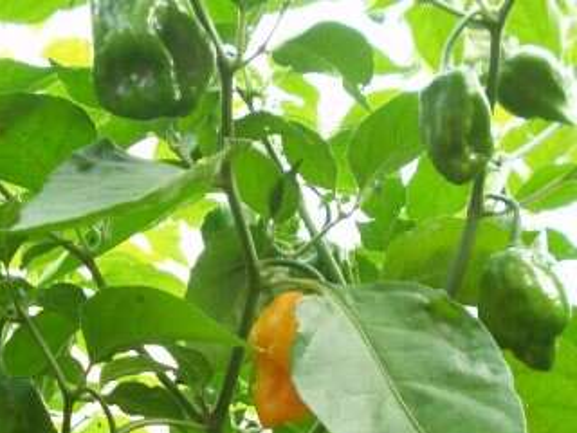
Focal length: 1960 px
> What depth would a depth sensor at the camera report for the ripening pepper at (276, 363)?
A. 134.2 centimeters B. 249.8 centimeters C. 72.1 centimeters D. 464.8 centimeters
C
> Please compute the straight-line distance between the green habanero pepper at (17, 432) and the green leaf at (419, 401).
A. 24.3 centimeters B. 16.8 centimeters
B
> How far into the scene is the green habanero pepper at (17, 432), counting from the camera?
A. 49.5 centimeters B. 71.4 centimeters
B
